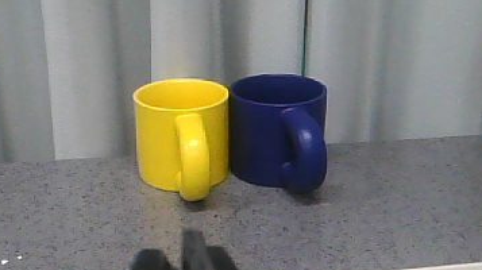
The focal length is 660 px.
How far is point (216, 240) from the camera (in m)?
0.52
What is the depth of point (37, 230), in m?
0.55
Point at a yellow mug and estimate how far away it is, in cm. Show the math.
Pixel: (181, 114)
Endpoints: (137, 139), (227, 139)
Apparent span = 227 - 137 = 90 px
Actual span ~ 8.3 cm
Distance from the camera = focal length * actual span / apparent span = 660 * 8.3 / 90 = 60.9 cm
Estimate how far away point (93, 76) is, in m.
0.65
